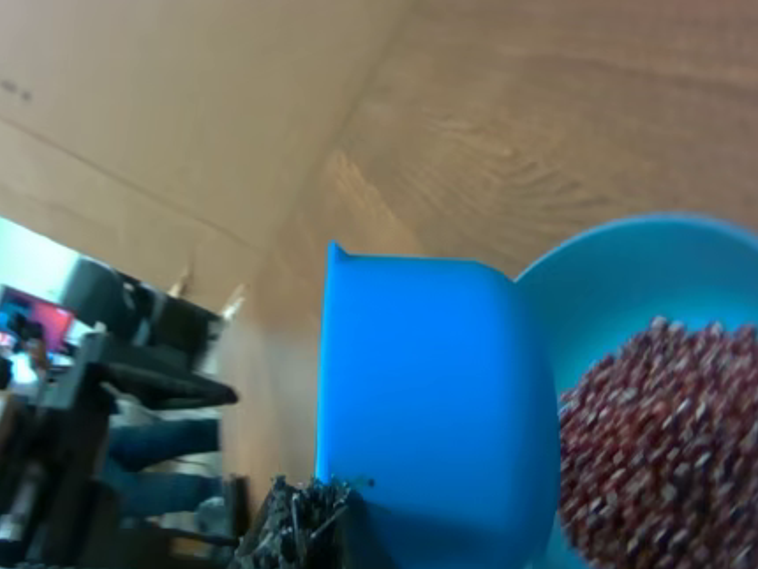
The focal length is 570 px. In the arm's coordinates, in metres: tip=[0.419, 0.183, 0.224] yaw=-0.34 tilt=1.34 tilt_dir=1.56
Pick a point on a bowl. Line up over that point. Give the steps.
Bowl: at (681, 266)
Spot straight below the gripper: (413, 542)
Error right in the image ~ 0.030 m
Error up in the image ~ 0.134 m
Image right, in the arm's axes = (cos(yaw), sin(yaw)) = (cos(-0.34), sin(-0.34)) = (0.943, -0.333)
Image up, in the arm's axes = (-sin(yaw), cos(yaw)) = (0.333, 0.943)
Move = error right * image right + error up * image up = 0.030 * (0.943, -0.333) + 0.134 * (0.333, 0.943) = (0.073, 0.116) m
Target = tip + move = (0.419, 0.183) + (0.073, 0.116) = (0.492, 0.299) m
Length of the move = sqrt(0.073**2 + 0.116**2) = 0.137 m
Lined up already (within 0.02 m)? 0.137 >= 0.02, so no
